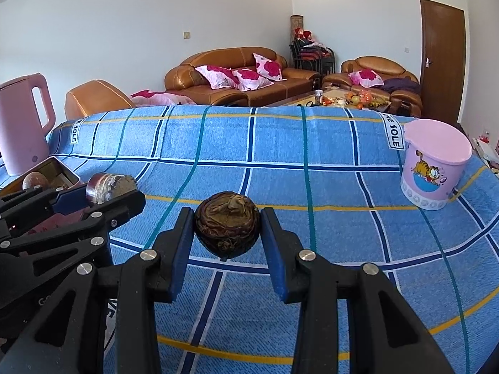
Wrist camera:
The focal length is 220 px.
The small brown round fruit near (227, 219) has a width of 3.5 cm.
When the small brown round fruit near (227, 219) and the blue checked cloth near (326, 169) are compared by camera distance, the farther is the blue checked cloth.
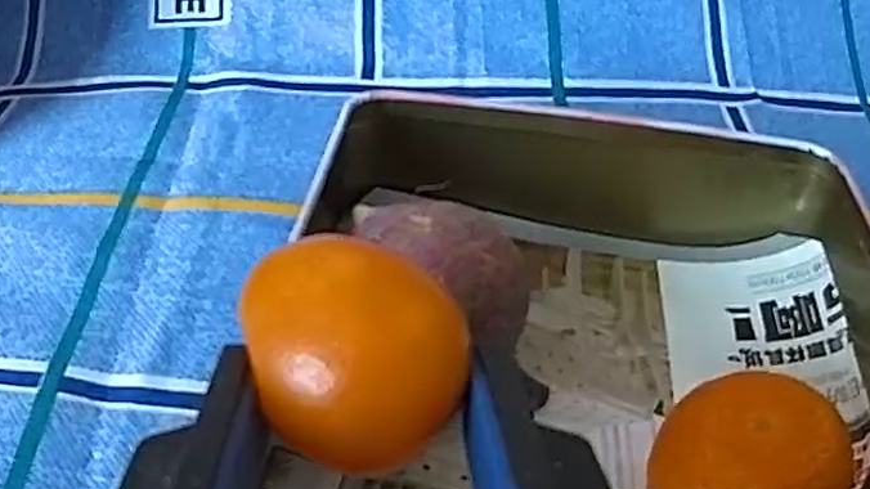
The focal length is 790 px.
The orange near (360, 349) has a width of 3.2 cm.
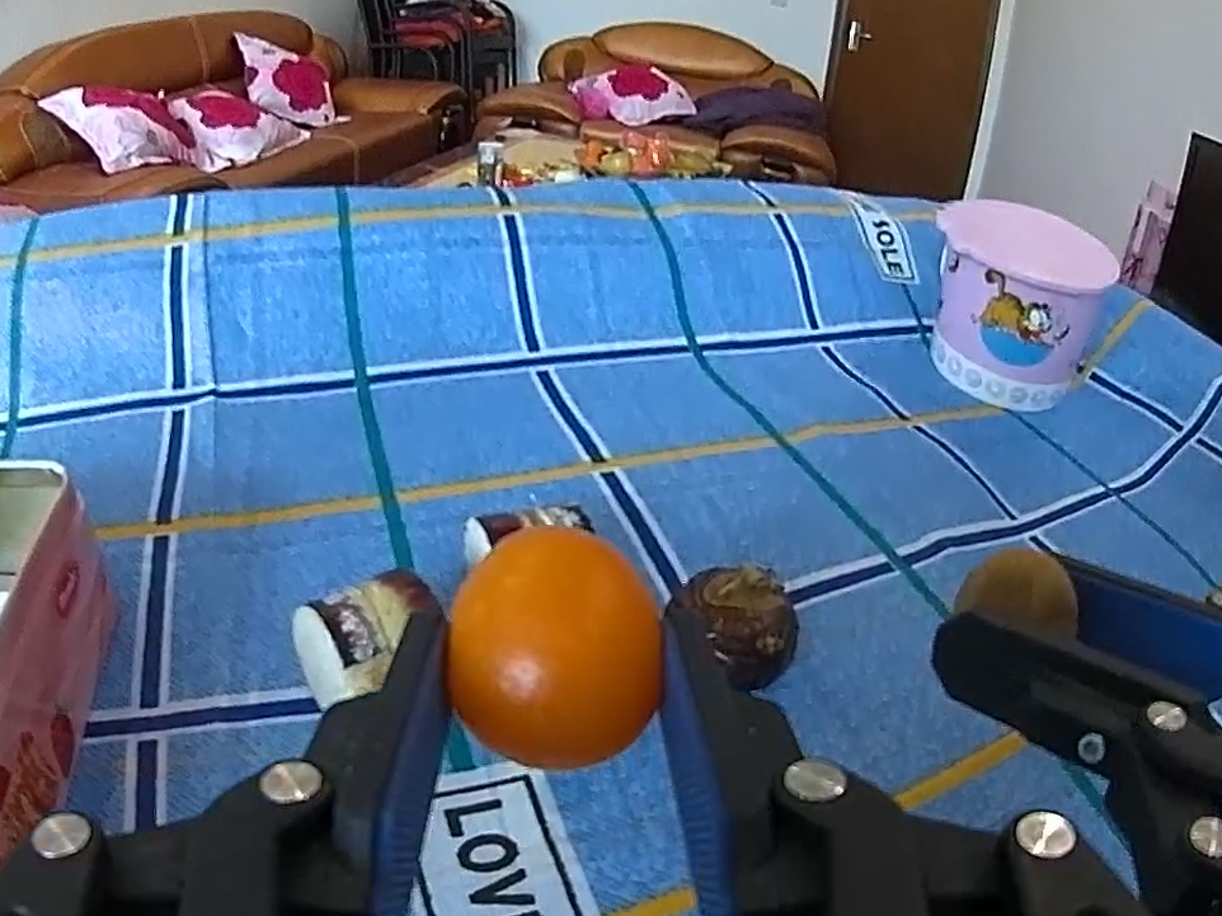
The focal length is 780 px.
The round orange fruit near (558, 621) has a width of 3.2 cm.
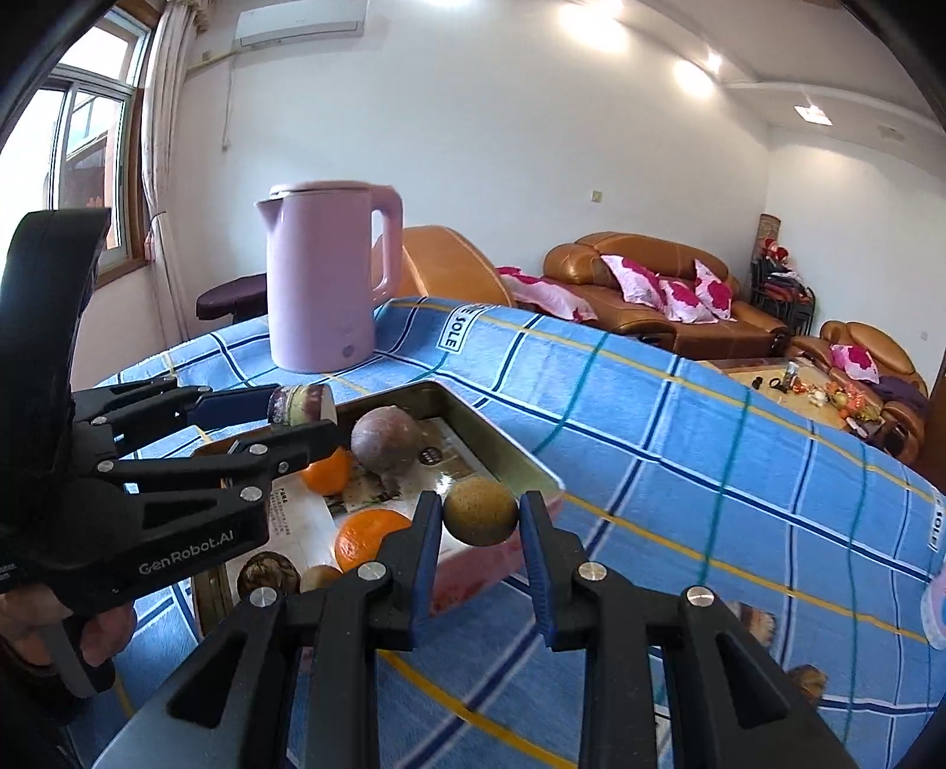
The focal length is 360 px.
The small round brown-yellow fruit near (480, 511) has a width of 2.5 cm.
